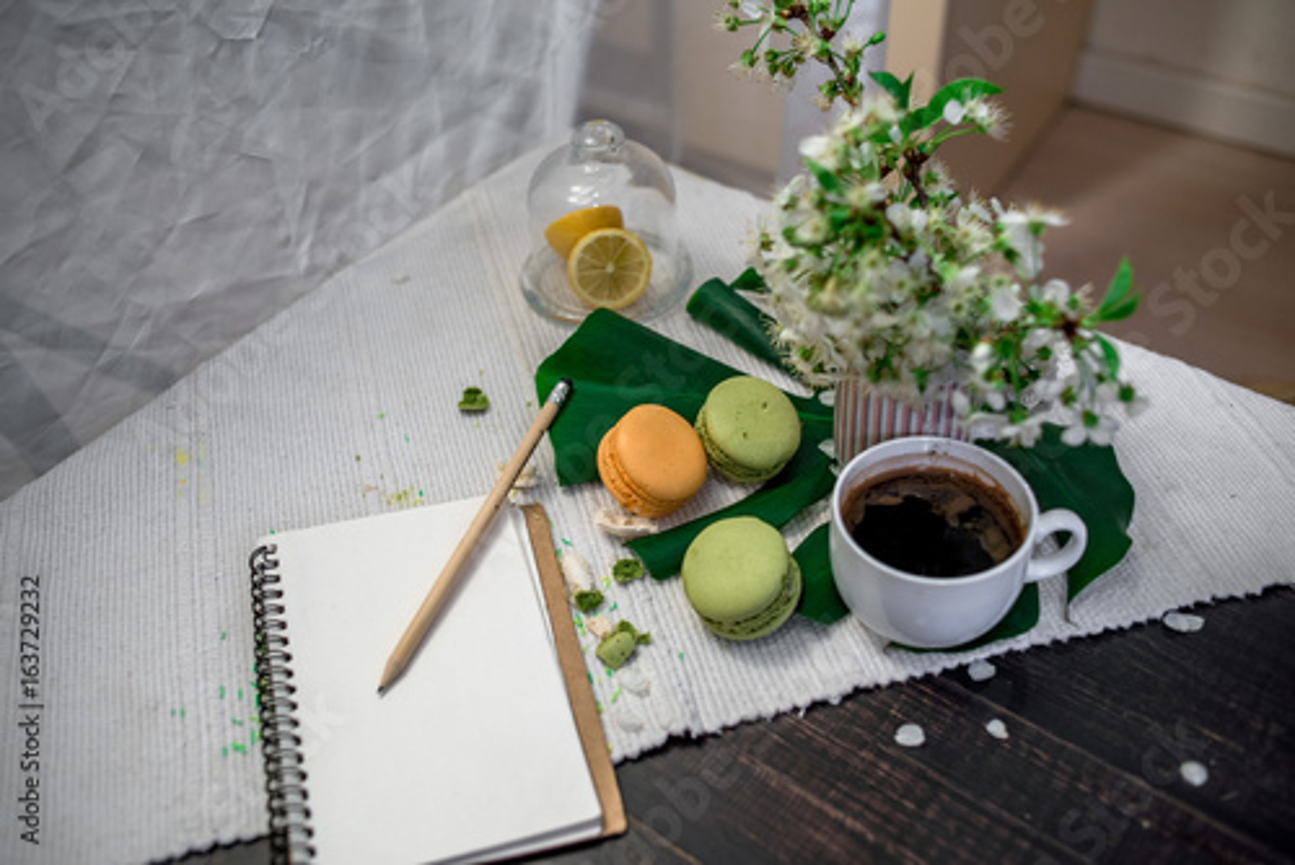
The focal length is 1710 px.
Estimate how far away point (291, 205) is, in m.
0.942
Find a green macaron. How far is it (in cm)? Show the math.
Pixel: (742, 578)
Edges: (718, 521), (762, 635)
Apparent size = sqrt((762 - 718)^2 + (635 - 521)^2) = 122 px
Real size ≈ 5.3 cm
Depth = focal length * real size / apparent size = 1710 * 5.3 / 122 = 74.3 cm
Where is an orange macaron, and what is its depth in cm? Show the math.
Pixel: (651, 462)
Edges: (628, 413), (677, 508)
Apparent size = sqrt((677 - 628)^2 + (508 - 413)^2) = 107 px
Real size ≈ 5.0 cm
Depth = focal length * real size / apparent size = 1710 * 5.0 / 107 = 79.9 cm
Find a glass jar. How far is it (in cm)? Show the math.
Pixel: (617, 205)
Edges: (599, 120), (622, 314)
Apparent size = sqrt((622 - 599)^2 + (314 - 120)^2) = 195 px
Real size ≈ 11.1 cm
Depth = focal length * real size / apparent size = 1710 * 11.1 / 195 = 97.3 cm
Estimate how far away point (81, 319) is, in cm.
85.8
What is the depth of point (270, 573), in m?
0.784
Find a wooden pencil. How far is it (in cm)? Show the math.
Pixel: (470, 542)
Edges: (379, 692), (568, 379)
Apparent size = sqrt((568 - 379)^2 + (692 - 379)^2) = 366 px
Real size ≈ 16.3 cm
Depth = focal length * real size / apparent size = 1710 * 16.3 / 366 = 76.2 cm
